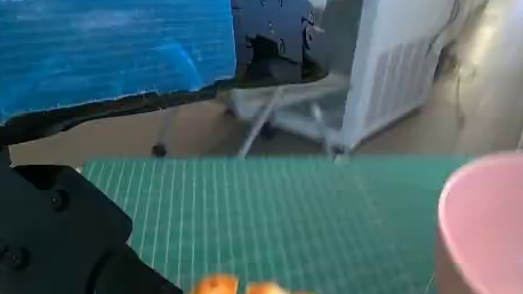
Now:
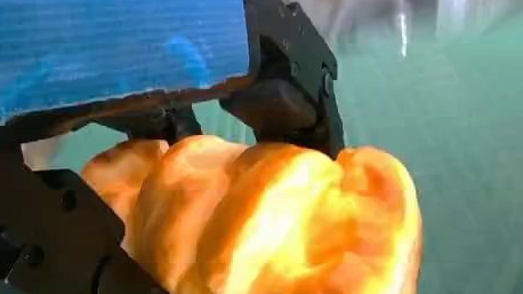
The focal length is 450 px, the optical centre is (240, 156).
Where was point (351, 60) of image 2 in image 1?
[301, 167]
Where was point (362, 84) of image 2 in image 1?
[310, 188]
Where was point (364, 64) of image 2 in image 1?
[311, 173]
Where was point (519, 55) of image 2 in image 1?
[412, 187]
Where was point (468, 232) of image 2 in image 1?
out of view
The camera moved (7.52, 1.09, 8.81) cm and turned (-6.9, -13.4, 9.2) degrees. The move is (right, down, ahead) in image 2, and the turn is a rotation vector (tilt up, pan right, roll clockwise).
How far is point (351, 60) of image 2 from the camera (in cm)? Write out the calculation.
Same point in image 1: (301, 167)
Lens distortion: small
Without the rotation = (301, 167) rotated by (6.9, 13.4, -9.2) degrees = (411, 92)
Disparity in x = 411 - 351 = 60 px
Pixels from centre = 411 - 240 = 171 px
Depth = (focal length × move right - pixels from centre × move ahead) / disparity = (450 × 7.52 - 171 × 8.81) / 60 = (3384 - 1506.51) / 60 = 1877.49 / 60 = 31.3 cm
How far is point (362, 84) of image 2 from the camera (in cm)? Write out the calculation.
Same point in image 1: (310, 188)
Lens distortion: small
Without the rotation = (310, 188) rotated by (6.9, 13.4, -9.2) degrees = (424, 113)
Disparity in x = 424 - 362 = 62 px
Pixels from centre = 424 - 240 = 184 px
Depth = (focal length × move right - pixels from centre × move ahead) / disparity = (450 × 7.52 - 184 × 8.81) / 62 = (3384 - 1621.04) / 62 = 1762.96 / 62 = 28.4 cm
